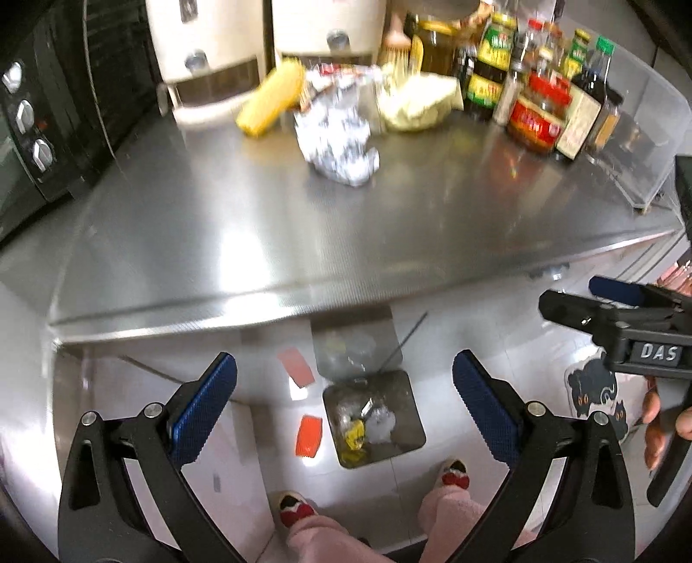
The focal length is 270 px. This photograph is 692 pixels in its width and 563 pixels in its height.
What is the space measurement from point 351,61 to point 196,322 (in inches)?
14.03

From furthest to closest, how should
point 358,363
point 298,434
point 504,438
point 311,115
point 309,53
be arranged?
point 298,434
point 358,363
point 309,53
point 311,115
point 504,438

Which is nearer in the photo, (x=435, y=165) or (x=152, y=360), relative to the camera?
(x=435, y=165)

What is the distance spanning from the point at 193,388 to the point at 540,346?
1342mm

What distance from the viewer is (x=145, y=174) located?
8.52 inches

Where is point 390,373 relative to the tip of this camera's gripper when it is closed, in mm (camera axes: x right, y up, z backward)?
(103, -184, -455)

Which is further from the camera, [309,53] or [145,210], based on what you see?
[309,53]

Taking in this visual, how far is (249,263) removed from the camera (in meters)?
0.16

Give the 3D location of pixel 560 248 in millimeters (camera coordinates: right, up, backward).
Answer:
(202, 29, -189)

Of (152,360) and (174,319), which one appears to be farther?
(152,360)

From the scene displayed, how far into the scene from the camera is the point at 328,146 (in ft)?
0.59

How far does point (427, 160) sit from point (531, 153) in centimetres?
21.0

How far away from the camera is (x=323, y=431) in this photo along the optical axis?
787 mm

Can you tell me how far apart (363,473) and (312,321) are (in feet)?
2.77

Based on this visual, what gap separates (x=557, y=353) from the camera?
95.2cm

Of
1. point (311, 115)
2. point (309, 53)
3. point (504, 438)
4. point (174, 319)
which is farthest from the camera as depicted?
point (309, 53)

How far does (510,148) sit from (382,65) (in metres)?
0.23

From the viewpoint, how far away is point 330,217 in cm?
18.6

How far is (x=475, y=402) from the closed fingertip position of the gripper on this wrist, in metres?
0.07

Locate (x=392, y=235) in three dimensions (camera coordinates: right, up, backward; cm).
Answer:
(3.2, 3.0, -18.0)

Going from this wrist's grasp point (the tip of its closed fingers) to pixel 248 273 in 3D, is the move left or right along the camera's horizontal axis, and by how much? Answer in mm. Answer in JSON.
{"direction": "left", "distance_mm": 61}

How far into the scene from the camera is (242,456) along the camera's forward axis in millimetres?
580

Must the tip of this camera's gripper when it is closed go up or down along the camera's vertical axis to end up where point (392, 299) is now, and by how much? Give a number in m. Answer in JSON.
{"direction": "up", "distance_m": 0.022}

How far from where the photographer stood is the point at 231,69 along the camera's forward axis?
0.24 m

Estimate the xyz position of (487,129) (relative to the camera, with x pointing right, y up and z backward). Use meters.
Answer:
(0.206, 0.218, -0.304)

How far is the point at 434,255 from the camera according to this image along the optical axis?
17.4 centimetres

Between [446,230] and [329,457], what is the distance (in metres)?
0.85
